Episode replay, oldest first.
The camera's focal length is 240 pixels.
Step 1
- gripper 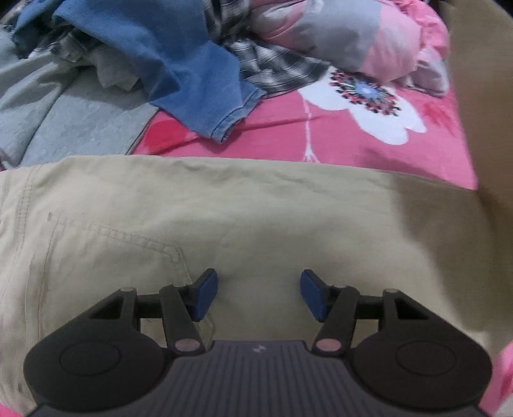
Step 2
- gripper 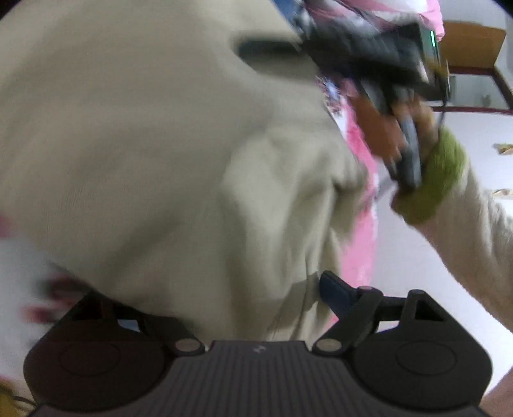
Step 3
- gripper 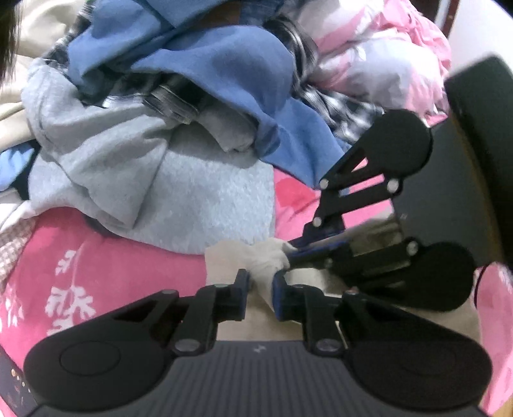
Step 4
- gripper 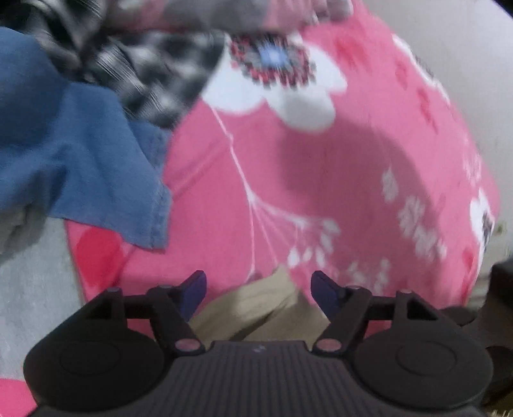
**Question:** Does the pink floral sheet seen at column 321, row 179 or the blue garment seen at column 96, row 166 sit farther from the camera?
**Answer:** Out of the pink floral sheet seen at column 321, row 179 and the blue garment seen at column 96, row 166, the one further from the camera is the pink floral sheet.

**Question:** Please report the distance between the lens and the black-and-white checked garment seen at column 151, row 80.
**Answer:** In camera coordinates, the black-and-white checked garment seen at column 151, row 80 has a depth of 19.4 centimeters.

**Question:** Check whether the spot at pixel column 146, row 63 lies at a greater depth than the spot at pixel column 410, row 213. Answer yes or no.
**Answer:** No.

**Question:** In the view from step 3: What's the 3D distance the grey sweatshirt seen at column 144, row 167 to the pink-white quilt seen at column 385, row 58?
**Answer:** Between the grey sweatshirt seen at column 144, row 167 and the pink-white quilt seen at column 385, row 58, the distance is 43.9 centimeters.

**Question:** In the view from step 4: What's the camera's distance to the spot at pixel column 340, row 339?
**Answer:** Looking through the camera, the spot at pixel column 340, row 339 is about 6.1 centimeters away.

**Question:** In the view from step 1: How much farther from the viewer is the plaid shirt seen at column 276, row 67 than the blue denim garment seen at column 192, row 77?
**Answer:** Relative to the camera, the plaid shirt seen at column 276, row 67 is deeper than the blue denim garment seen at column 192, row 77 by 4.1 centimeters.

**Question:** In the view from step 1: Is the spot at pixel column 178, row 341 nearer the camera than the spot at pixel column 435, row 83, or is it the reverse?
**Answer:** Between the spot at pixel column 178, row 341 and the spot at pixel column 435, row 83, the lens is nearest to the spot at pixel column 178, row 341.

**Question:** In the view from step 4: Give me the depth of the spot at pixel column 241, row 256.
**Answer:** The distance between the lens and the spot at pixel column 241, row 256 is 19.9 centimeters.

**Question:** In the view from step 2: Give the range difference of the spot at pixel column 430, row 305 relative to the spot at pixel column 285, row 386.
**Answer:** The spot at pixel column 430, row 305 is farther from the camera than the spot at pixel column 285, row 386 by 2.6 centimeters.

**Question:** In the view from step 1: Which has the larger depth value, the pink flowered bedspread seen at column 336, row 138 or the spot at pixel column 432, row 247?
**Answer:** Measured from the camera, the farther of the pink flowered bedspread seen at column 336, row 138 and the spot at pixel column 432, row 247 is the pink flowered bedspread seen at column 336, row 138.

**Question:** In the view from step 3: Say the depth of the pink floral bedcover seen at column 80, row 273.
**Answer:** The distance from the camera to the pink floral bedcover seen at column 80, row 273 is 21.0 centimeters.

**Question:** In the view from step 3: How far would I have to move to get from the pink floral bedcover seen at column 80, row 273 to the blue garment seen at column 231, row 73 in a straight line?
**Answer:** Straight-line distance, the pink floral bedcover seen at column 80, row 273 to the blue garment seen at column 231, row 73: 27.9 centimeters.

